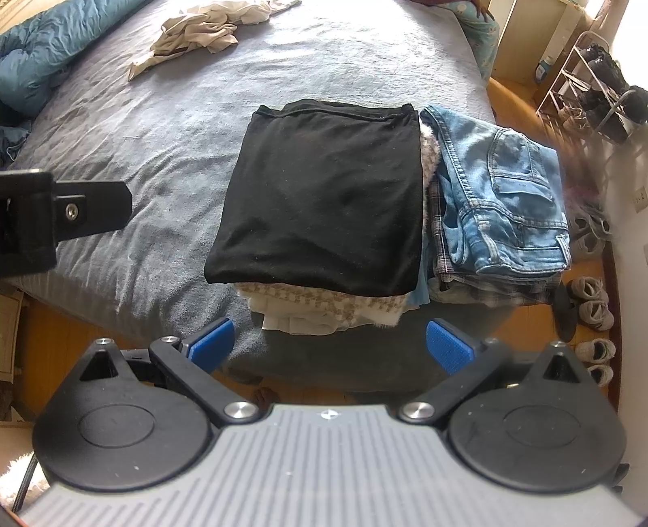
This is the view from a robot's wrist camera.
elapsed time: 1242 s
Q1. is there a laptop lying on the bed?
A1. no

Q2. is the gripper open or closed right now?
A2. open

Q3. quick check: point 551,95 or the folded black garment at 324,195 closer to cam?
A3. the folded black garment at 324,195

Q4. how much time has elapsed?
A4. 1242 s

Q5. What's the depth of the folded jeans at 506,195 in this frame?
A5. 352 millimeters

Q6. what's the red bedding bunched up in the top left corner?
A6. it's blue-teal, not red; looks like a comforter

